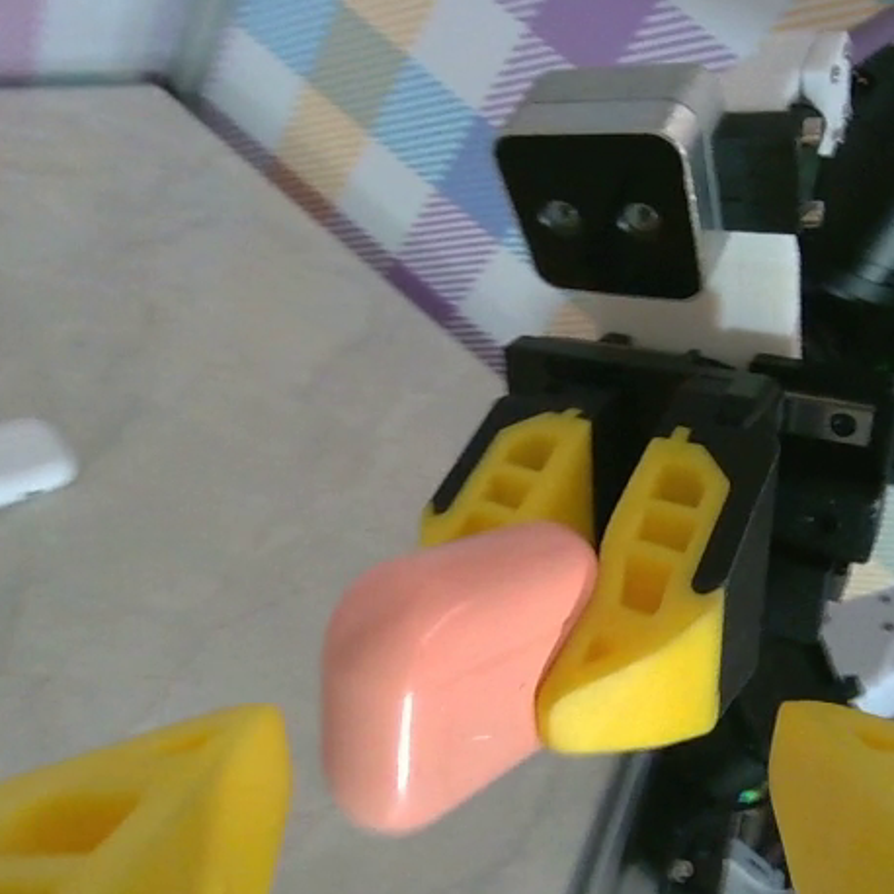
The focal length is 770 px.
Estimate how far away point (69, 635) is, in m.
0.375
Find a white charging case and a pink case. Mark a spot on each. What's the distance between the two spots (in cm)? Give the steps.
White charging case: at (0, 461), depth ≈ 39.2 cm
Pink case: at (446, 668), depth ≈ 11.2 cm
Gap in the image plane ≈ 26.1 cm
Depth gap = 39.2 - 11.2 = 28.0 cm
Total distance = sqrt(gap in the image plane^2 + depth gap^2) = sqrt(26.1^2 + 28.0^2) = 38.3 cm
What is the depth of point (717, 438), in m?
0.156
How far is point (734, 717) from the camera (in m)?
0.490
